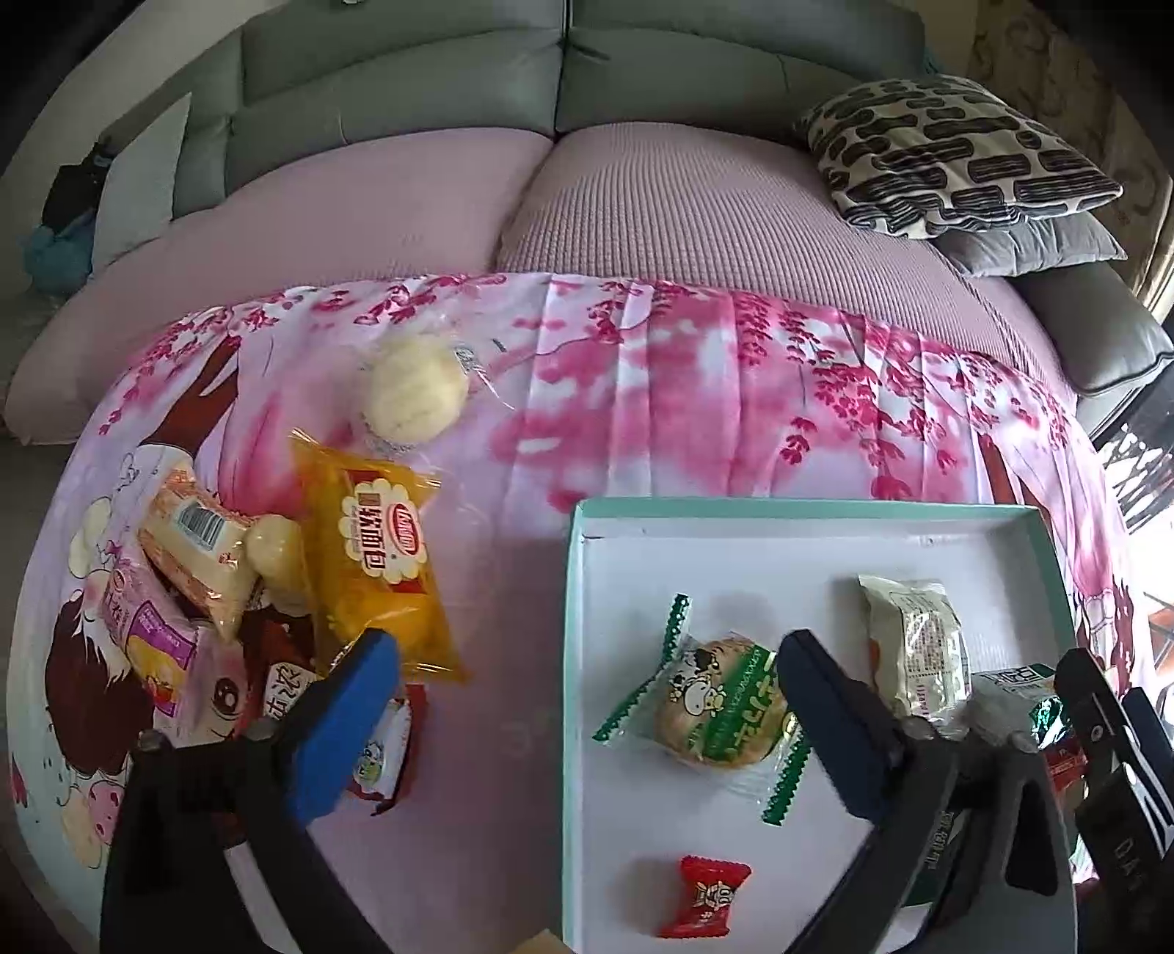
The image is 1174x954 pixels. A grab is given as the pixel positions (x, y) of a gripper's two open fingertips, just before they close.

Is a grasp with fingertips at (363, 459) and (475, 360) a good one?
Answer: Yes

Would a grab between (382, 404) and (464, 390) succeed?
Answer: No

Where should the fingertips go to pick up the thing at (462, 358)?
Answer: [[355, 408], [496, 387]]

